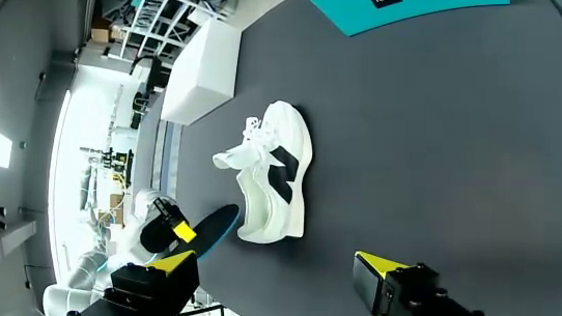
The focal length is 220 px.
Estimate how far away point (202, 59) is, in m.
0.575
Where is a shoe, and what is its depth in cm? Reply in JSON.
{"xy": [272, 159], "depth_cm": 39.5}
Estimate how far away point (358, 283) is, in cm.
9.6
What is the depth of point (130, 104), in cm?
339.2
